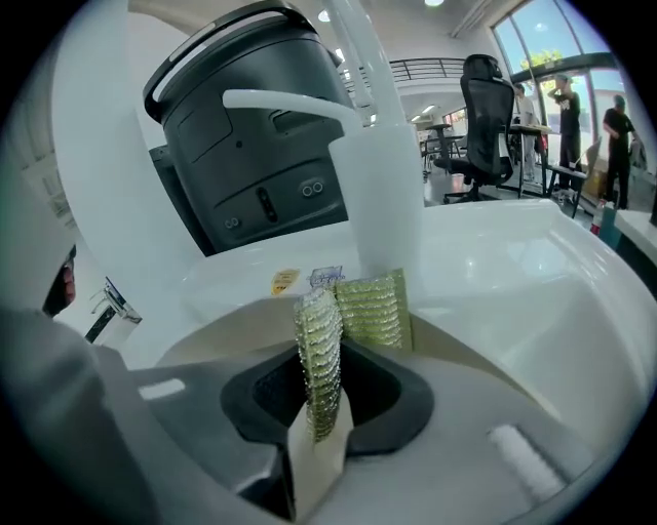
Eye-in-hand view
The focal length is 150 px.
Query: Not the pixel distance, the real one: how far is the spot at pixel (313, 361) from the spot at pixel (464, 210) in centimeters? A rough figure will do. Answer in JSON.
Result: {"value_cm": 21}
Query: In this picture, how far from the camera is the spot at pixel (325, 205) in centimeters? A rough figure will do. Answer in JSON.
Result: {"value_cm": 34}
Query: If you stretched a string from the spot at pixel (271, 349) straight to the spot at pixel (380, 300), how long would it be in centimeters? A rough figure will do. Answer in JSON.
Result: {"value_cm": 7}
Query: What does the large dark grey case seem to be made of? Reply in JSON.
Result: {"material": "plastic"}
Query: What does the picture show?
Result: A wide-angle view of a gripper by a glossy white basin-like surface with ridged greenish pads, a large dark grey case behind, and an office with a chair and people in the background.
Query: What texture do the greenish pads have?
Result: Shiny, wavy ridges
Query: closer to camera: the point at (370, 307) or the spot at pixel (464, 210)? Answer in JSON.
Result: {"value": "point at (370, 307)"}
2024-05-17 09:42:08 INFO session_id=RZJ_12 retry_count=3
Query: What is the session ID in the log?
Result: The session ID is RZJ_12.
